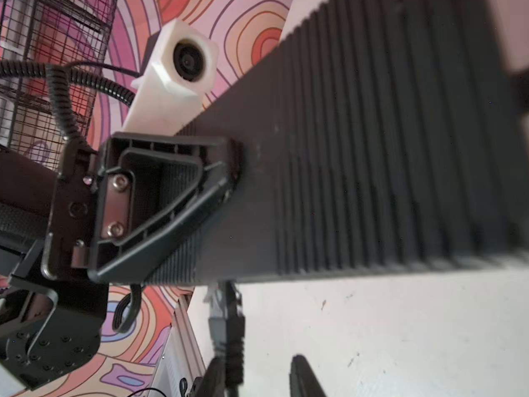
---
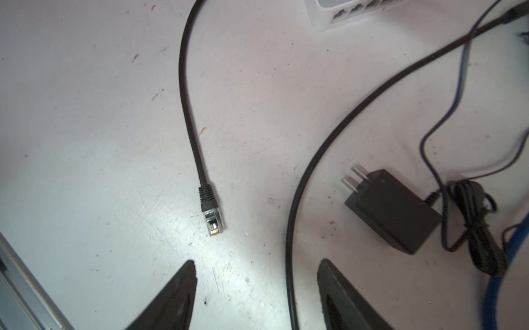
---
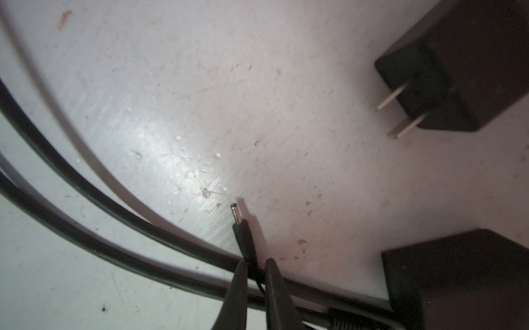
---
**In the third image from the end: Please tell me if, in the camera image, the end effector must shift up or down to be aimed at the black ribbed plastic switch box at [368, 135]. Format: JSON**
{"result": "up"}

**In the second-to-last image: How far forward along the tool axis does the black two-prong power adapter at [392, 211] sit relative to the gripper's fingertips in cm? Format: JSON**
{"result_cm": 4.2}

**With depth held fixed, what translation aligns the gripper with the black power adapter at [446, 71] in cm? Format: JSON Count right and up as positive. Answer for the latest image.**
{"right_cm": 5.8, "up_cm": 8.6}

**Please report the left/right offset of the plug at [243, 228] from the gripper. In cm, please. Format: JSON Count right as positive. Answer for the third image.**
{"right_cm": -0.4}

